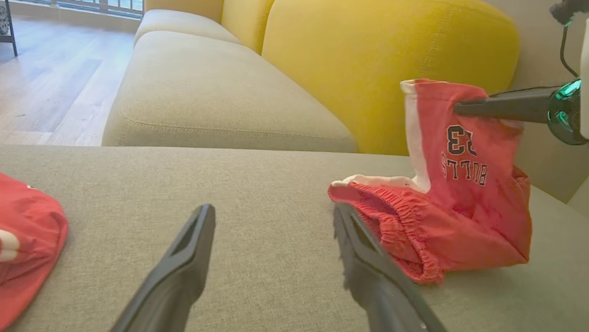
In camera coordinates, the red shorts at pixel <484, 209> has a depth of 294mm.
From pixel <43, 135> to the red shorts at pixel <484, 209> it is 1353mm.
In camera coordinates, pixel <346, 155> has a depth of 513mm.
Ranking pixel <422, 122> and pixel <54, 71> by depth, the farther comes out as pixel <54, 71>.
